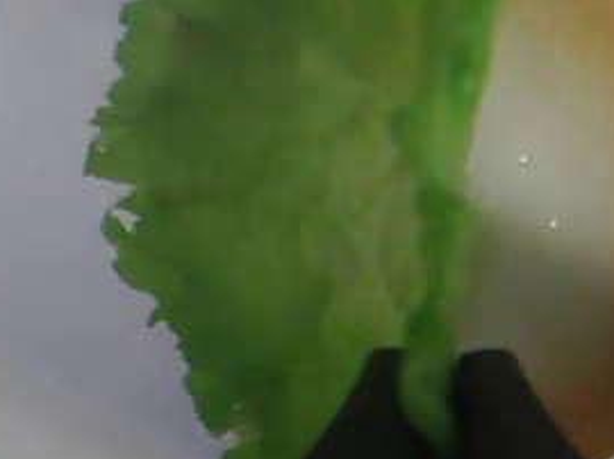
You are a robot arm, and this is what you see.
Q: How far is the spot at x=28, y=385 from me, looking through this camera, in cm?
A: 22.7 centimeters
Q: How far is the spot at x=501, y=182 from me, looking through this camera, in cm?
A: 15.9 centimeters
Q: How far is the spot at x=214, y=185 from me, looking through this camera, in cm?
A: 17.2 centimeters
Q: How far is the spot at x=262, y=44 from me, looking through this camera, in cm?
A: 16.4 centimeters
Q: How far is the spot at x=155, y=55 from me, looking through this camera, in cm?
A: 18.0 centimeters
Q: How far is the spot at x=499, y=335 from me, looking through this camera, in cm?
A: 16.3 centimeters
